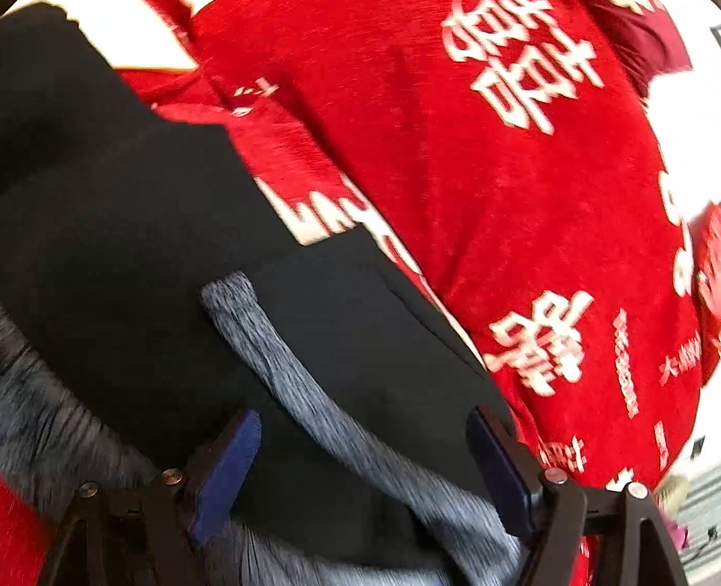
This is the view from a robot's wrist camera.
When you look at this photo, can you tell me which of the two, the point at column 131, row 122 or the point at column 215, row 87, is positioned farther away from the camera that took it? The point at column 215, row 87
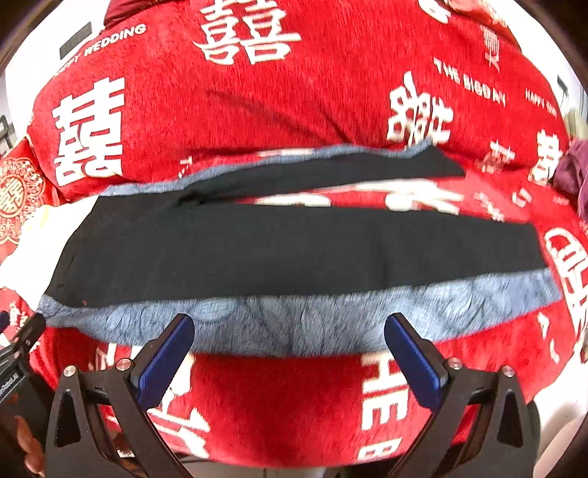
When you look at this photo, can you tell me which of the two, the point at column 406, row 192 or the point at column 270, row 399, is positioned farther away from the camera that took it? The point at column 406, row 192
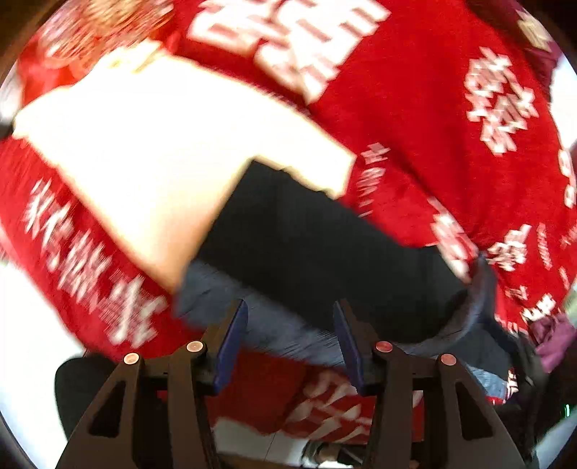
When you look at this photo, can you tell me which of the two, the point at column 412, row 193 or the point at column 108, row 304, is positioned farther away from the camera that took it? The point at column 412, row 193
